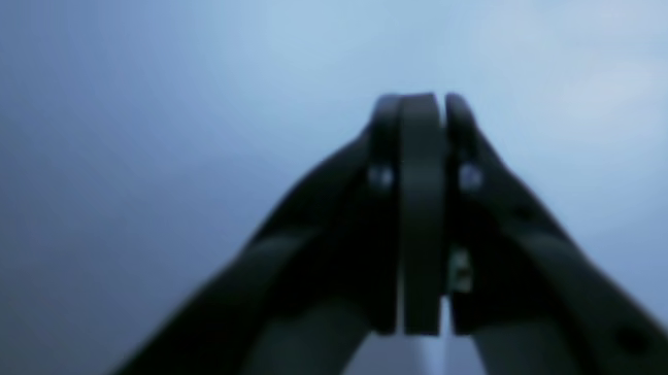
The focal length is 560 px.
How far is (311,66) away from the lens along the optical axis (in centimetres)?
15.7

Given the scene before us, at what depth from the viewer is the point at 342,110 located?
0.16 m

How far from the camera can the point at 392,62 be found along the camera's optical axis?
150 millimetres

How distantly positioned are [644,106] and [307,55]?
3.59 inches

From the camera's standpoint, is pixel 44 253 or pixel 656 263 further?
pixel 44 253

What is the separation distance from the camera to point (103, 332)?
0.18m

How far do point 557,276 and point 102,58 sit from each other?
6.06 inches

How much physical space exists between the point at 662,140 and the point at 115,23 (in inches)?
6.22

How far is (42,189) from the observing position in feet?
0.61

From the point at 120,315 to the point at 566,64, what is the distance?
146mm

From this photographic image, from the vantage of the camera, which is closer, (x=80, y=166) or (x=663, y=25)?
(x=663, y=25)

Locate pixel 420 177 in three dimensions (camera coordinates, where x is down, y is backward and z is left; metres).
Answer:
(-0.002, -0.089, -0.014)

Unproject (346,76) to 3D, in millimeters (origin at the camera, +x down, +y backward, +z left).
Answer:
(-31, -154, -4)

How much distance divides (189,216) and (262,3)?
65 mm

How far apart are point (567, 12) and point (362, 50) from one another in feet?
0.18

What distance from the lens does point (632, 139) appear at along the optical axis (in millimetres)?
133

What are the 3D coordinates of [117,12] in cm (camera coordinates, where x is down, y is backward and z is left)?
(-5.3, -17.4, 6.4)

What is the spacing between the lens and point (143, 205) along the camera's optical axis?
0.575ft

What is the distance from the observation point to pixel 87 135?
18.0 centimetres

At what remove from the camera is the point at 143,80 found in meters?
0.17
